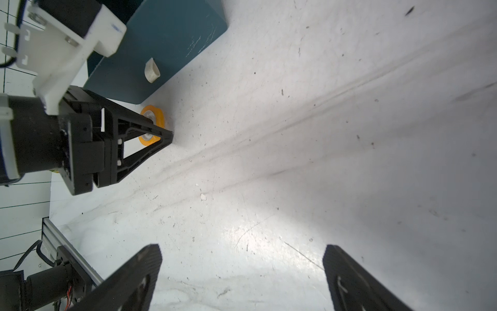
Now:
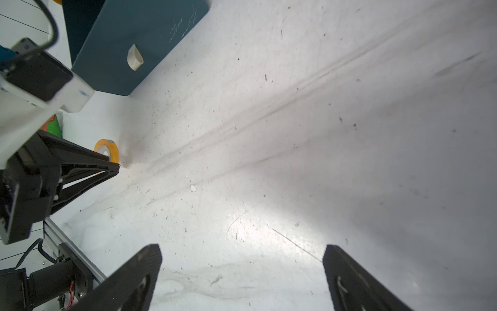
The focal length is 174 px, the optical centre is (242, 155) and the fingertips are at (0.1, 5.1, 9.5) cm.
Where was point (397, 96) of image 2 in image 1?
[416, 118]
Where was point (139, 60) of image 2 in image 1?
[156, 73]
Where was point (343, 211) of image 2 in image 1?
[359, 227]
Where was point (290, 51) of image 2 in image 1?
[307, 68]
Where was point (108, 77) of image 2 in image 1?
[124, 85]
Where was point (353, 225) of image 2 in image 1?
[369, 241]
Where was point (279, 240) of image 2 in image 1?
[291, 254]
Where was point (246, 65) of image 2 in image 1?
[262, 79]
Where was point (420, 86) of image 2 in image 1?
[439, 110]
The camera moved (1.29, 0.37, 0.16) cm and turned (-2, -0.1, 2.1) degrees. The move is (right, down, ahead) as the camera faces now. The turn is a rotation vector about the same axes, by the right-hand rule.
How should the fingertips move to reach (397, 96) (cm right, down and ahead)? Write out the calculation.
In image 1: (416, 118)
Lens distortion: small
Corrected for the turn = (416, 118) rotated by (2, 0.1, -2.1) degrees = (417, 105)
Parallax in x = 417 - 397 = 20 px
Pixels from centre = 417 - 242 = 175 px
Depth = (focal length * move right - pixels from centre * move ahead) / parallax = (174 * 1.29 - 175 * 0.16) / 20 = (224.46 - 28) / 20 = 196.46 / 20 = 9.8 cm
Right of the camera ≈ 8.8 cm
Down from the camera ≈ -3.1 cm
Offset = (right, down, depth) - fingertips = (8.8, -3.1, 9.8) - (0.1, 5.1, 9.5) = (8.7, -8.2, 0.3) cm
Between the fingers? no
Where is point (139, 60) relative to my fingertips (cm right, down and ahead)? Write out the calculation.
In image 1: (156, 73)
Lens distortion: small
Corrected for the turn = (156, 73) rotated by (2, 0.1, -2.1) degrees = (152, 69)
Parallax in x = 152 - 139 = 13 px
Pixels from centre = 152 - 242 = -90 px
Depth = (focal length * move right - pixels from centre * move ahead) / parallax = (174 * 1.29 - (-90) * 0.16) / 13 = (224.46 - (-14.4)) / 13 = 238.86 / 13 = 18.4 cm
Right of the camera ≈ -11.0 cm
Down from the camera ≈ -9.4 cm
Offset = (right, down, depth) - fingertips = (-11.0, -9.4, 18.4) - (0.1, 5.1, 9.5) = (-11.1, -14.5, 8.9) cm
Between the fingers? no
